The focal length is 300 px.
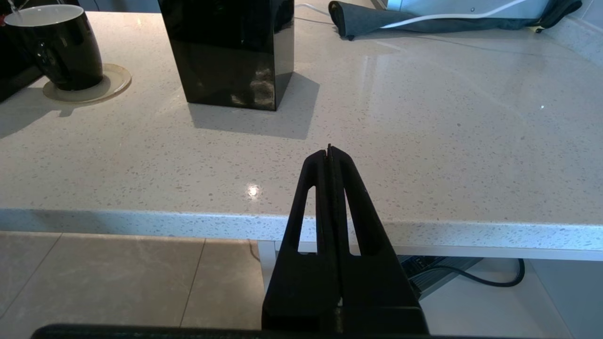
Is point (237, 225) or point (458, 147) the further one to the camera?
point (458, 147)

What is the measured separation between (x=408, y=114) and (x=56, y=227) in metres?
0.404

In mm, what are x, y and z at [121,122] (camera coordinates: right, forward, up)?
(-227, 374, 60)

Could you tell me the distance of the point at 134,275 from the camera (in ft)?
3.673

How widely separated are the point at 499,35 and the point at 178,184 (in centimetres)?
67.6

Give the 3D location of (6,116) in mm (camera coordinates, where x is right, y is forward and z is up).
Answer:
(-384, 387, 71)

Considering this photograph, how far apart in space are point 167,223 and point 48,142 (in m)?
0.200

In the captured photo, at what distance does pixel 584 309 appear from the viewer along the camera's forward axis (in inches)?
41.16

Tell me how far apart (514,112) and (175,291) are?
1125 millimetres

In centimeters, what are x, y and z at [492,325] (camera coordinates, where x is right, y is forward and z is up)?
(64.0, 103.1, -52.5)

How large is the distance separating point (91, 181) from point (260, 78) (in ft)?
0.681

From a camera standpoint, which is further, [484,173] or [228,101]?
[228,101]

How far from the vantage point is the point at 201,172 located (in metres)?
0.308

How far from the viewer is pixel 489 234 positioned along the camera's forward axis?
0.885 feet

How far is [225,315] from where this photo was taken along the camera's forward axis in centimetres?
102.7

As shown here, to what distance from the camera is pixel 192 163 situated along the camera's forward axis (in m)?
0.318

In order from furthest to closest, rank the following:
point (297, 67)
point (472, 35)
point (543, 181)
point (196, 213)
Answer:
point (472, 35) > point (297, 67) > point (543, 181) > point (196, 213)

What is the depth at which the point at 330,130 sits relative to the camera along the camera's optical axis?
0.360 m

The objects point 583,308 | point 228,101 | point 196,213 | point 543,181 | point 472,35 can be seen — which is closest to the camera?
point 196,213

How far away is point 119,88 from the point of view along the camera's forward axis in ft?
1.427

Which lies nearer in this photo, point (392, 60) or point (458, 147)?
point (458, 147)

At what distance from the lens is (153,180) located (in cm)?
30.0

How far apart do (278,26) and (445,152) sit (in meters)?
0.229
